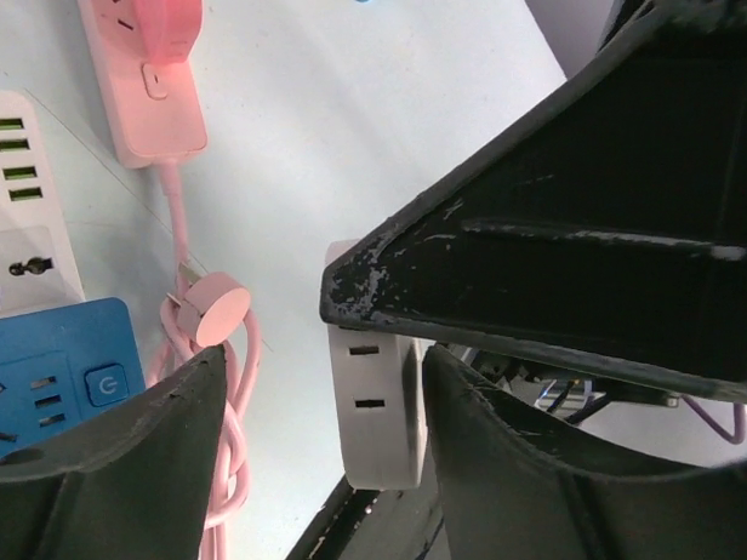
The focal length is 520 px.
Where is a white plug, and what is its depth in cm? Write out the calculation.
Pixel: (376, 358)
Edges: (337, 409), (422, 402)
Size in pixels = sqrt((422 - 337)^2 + (409 - 402)^2) = 85 px
Physical size: about 2.1 cm
Distance from the camera = focal length * physical size / size in pixels = 520 * 2.1 / 85 = 12.8 cm
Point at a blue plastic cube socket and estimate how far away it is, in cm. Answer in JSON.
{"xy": [34, 370], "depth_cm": 16.8}
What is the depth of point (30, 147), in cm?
23.0
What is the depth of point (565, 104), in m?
0.093
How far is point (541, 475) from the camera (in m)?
0.062
